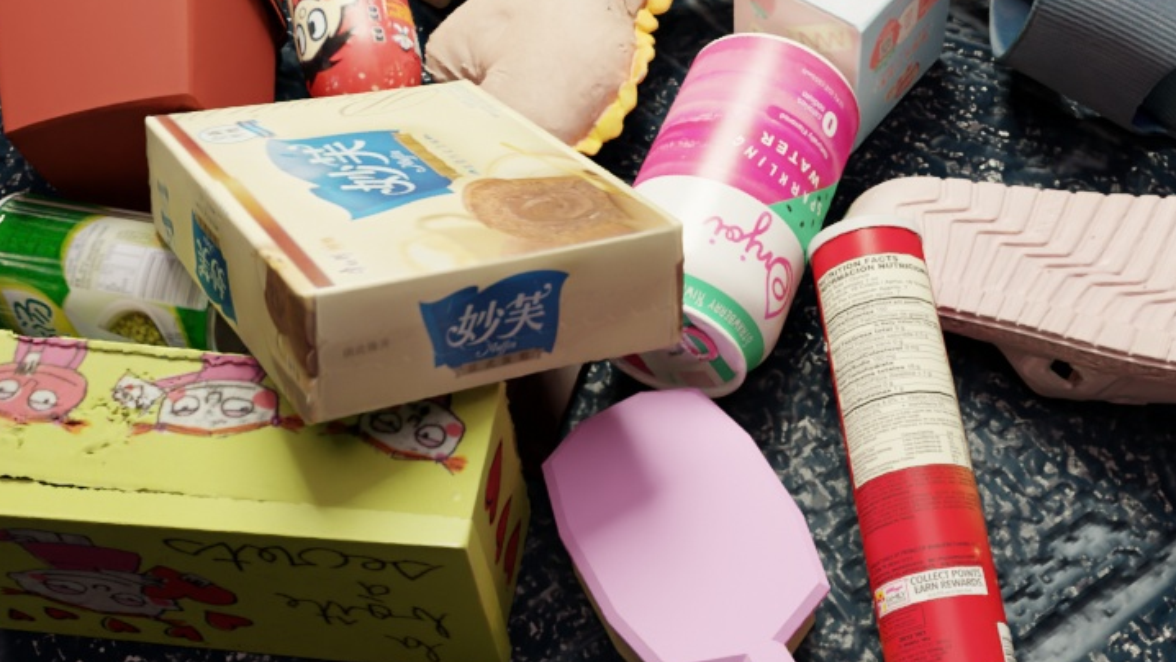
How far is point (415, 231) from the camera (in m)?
0.59
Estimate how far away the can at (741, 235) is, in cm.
70.1
